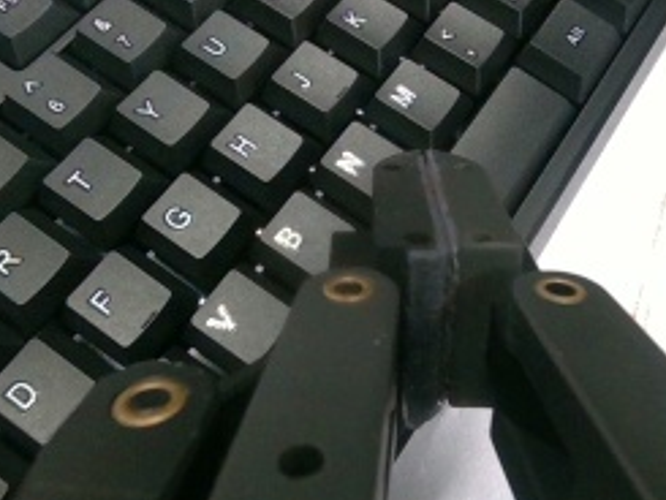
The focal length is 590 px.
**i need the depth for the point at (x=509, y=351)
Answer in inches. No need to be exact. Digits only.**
3

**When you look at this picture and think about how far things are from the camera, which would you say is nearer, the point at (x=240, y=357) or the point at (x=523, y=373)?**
point at (x=523, y=373)

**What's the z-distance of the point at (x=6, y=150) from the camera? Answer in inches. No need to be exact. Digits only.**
4

